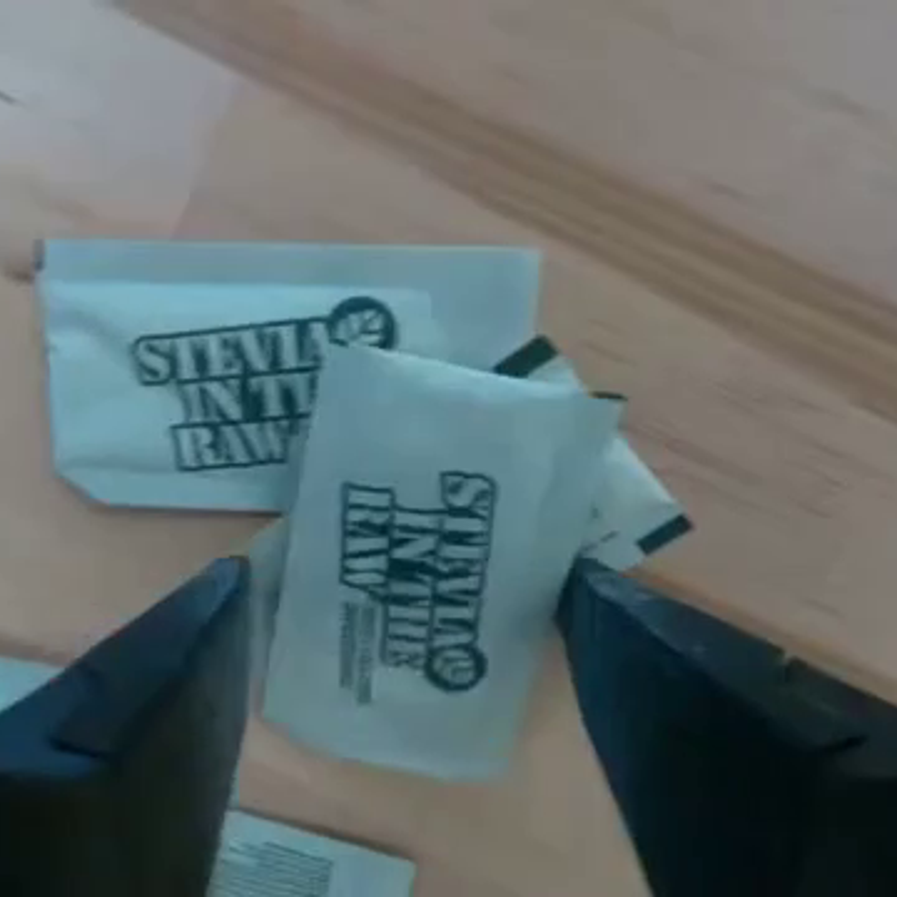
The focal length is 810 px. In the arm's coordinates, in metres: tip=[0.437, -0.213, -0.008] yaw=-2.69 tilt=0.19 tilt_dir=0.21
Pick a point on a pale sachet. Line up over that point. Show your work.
Pale sachet: at (447, 494)
Going straight down, the gripper lands at: (423, 588)
Gap right in the image ≈ 0.002 m
Gap up in the image ≈ 0.016 m
Image right, in the arm's axes = (cos(yaw), sin(yaw)) = (cos(-2.69), sin(-2.69)) = (-0.900, -0.436)
Image up, in the arm's axes = (-sin(yaw), cos(yaw)) = (0.436, -0.900)
Move = gap right × image right + gap up × image up = 0.002 × (-0.900, -0.436) + 0.016 × (0.436, -0.900) = (0.005, -0.015) m
New position = tip + move = (0.437, -0.213) + (0.005, -0.015) = (0.442, -0.228) m
Length of the move = √(0.005² + (-0.015)²) = 0.016 m
Lined up before moving (within 0.02 m)? 0.016 < 0.02, so yes
